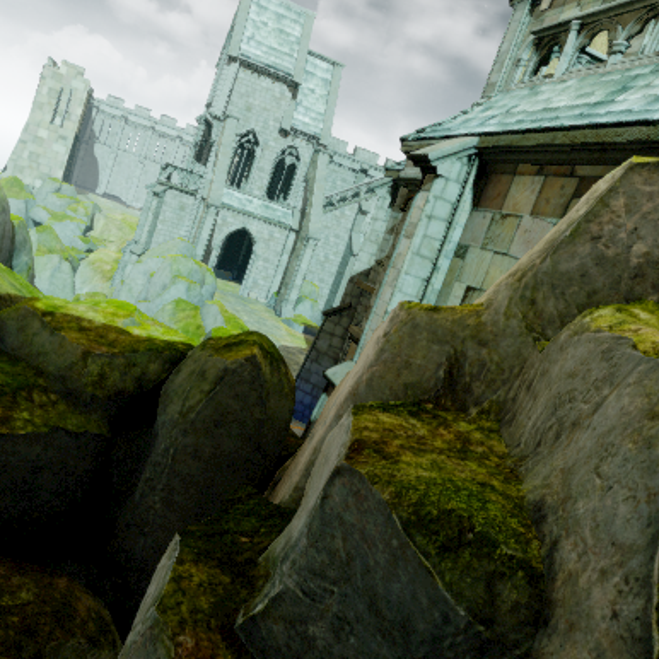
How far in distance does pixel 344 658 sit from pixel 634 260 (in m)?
2.99

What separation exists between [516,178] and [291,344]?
72.6 ft

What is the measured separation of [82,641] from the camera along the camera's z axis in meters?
4.92

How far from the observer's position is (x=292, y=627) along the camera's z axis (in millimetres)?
3155

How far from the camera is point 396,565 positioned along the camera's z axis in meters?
2.70

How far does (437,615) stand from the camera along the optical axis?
2561 mm

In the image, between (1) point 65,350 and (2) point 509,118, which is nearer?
(1) point 65,350

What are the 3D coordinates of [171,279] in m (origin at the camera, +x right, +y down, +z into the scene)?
(-8.51, -2.72, 28.17)

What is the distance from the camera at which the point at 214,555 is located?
3.87 meters

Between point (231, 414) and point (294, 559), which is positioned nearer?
point (294, 559)

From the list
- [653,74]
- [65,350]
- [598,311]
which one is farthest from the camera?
[653,74]

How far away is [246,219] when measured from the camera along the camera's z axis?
38.0 meters

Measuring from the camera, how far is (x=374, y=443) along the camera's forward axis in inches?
127

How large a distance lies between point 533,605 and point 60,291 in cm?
4052

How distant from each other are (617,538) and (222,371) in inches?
171

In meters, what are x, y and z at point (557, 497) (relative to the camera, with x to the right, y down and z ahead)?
(1.01, 0.74, 2.77)

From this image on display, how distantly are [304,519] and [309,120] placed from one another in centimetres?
3850

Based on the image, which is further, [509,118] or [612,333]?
[509,118]

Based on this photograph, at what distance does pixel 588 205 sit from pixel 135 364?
16.9ft

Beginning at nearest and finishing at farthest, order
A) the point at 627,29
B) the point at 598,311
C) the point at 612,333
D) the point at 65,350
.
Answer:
1. the point at 612,333
2. the point at 598,311
3. the point at 65,350
4. the point at 627,29

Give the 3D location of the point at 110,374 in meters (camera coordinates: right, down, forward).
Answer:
(-2.67, 0.54, 6.39)

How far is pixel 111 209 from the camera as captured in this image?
62.9 m

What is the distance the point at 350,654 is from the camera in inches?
116
